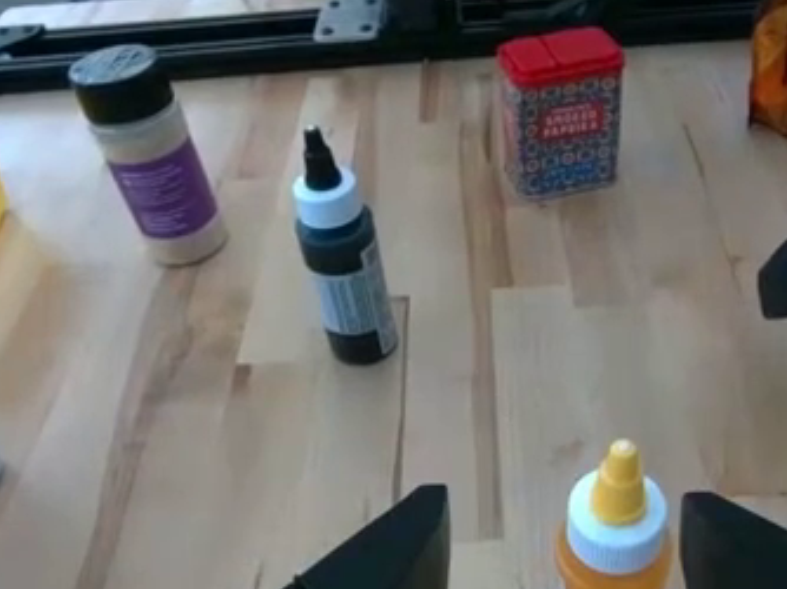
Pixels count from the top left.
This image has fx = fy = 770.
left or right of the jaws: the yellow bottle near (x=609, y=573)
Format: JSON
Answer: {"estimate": "right"}
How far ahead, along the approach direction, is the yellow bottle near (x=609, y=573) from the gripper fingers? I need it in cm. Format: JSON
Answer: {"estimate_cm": 8.3}
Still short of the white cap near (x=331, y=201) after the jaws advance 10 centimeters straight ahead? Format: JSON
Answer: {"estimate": true}
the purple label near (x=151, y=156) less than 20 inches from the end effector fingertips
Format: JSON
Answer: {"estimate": true}
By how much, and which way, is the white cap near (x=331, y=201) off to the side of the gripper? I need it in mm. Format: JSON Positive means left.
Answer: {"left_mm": 80}
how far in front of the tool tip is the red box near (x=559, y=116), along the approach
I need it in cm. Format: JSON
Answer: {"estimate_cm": 36.7}
